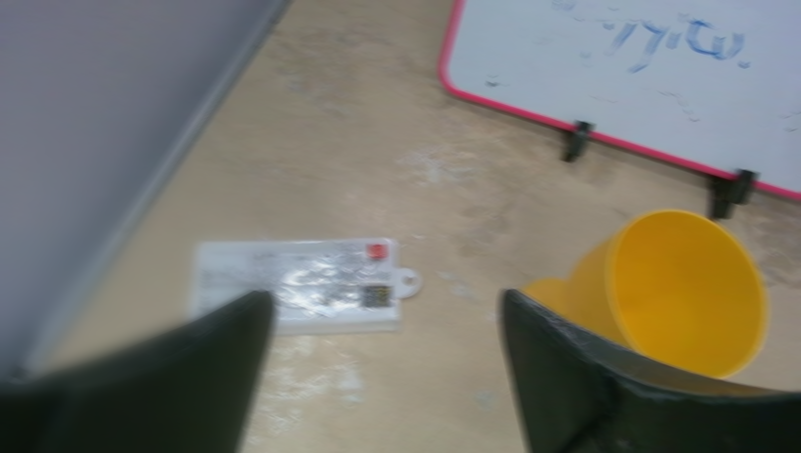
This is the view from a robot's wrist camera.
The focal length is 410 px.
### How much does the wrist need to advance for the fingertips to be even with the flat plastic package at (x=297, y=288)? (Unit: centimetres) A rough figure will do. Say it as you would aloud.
Twelve centimetres.

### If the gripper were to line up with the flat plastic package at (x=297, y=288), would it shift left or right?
Left.

